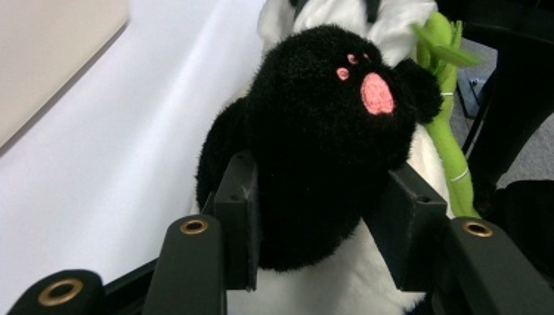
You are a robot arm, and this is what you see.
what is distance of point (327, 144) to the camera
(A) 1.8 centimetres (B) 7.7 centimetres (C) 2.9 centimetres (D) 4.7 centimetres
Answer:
B
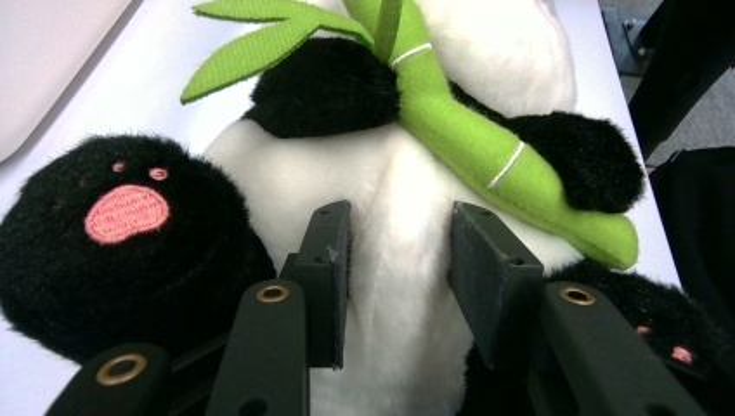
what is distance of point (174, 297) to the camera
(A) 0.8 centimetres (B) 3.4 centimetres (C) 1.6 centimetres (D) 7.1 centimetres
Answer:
D
